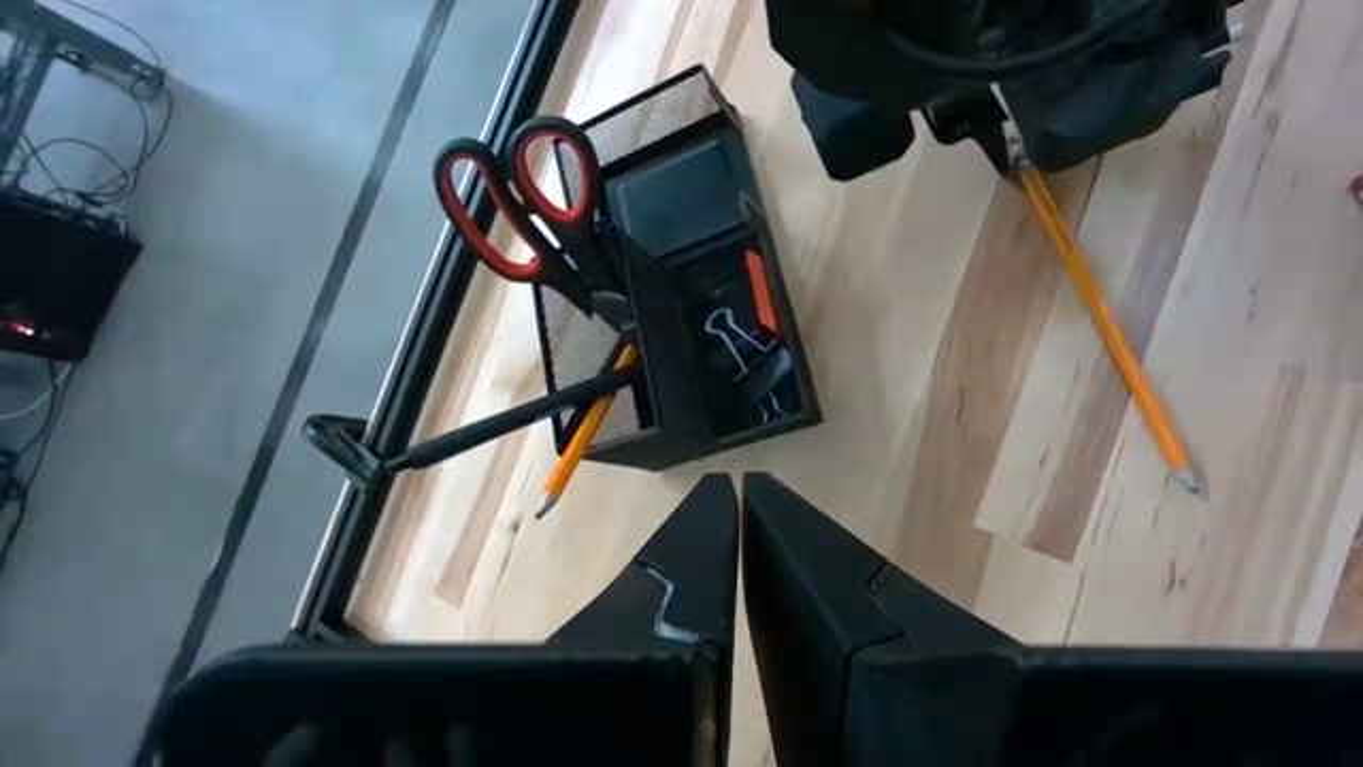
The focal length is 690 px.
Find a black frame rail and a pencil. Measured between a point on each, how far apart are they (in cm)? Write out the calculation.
Black frame rail: at (320, 618), depth ≈ 47.6 cm
Pencil: at (1048, 211), depth ≈ 34.2 cm
Gap across the image ≈ 50.1 cm
Depth gap = 47.6 - 34.2 = 13.4 cm
Straight-line distance = sqrt(gap across the image^2 + depth gap^2) = sqrt(50.1^2 + 13.4^2) = 51.9 cm
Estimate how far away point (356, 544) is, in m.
0.487
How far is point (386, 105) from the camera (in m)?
1.890
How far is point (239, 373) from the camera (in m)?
1.926
